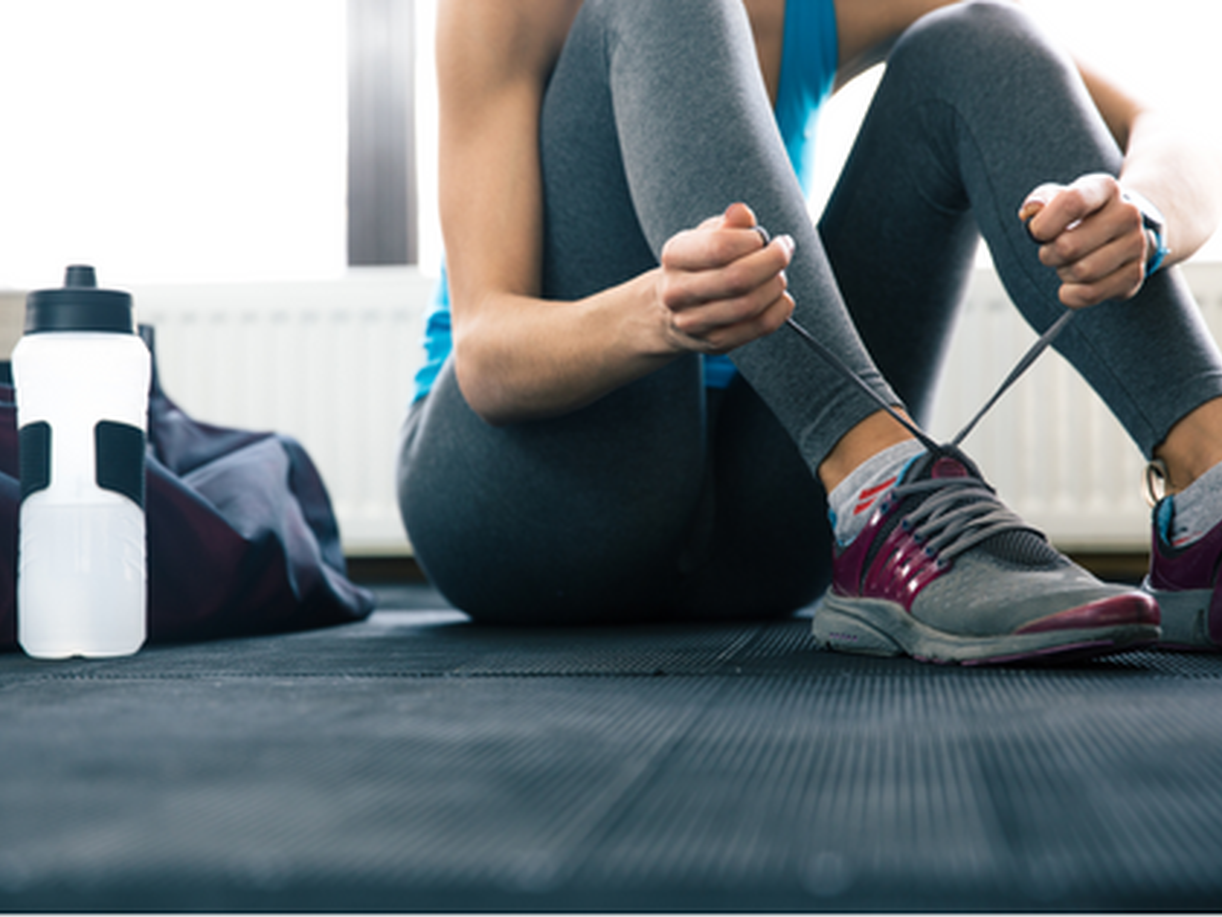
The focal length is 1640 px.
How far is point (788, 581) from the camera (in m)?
1.397
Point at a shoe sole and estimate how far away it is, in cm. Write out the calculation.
Location: (962, 648)
Edges: (814, 628), (1150, 645)
Size in the image = √((1150 - 814)² + (645 - 628)²) = 336 px
Actual size ≈ 21.6 cm
Distance = focal length · actual size / size in the image = 1640 · 21.6 / 336 = 105.4 cm
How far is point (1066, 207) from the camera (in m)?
0.985
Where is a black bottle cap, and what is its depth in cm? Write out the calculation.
Location: (79, 306)
Edges: (27, 306), (129, 306)
Size in the image = 129 - 27 = 102 px
Actual size ≈ 7.1 cm
Distance = focal length · actual size / size in the image = 1640 · 7.1 / 102 = 114.2 cm
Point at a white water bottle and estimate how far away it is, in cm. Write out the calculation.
Location: (82, 471)
Edges: (79, 268), (82, 654)
Size in the image = √((82 - 79)² + (654 - 268)²) = 386 px
Actual size ≈ 27.3 cm
Distance = focal length · actual size / size in the image = 1640 · 27.3 / 386 = 116.0 cm
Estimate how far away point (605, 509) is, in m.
1.258
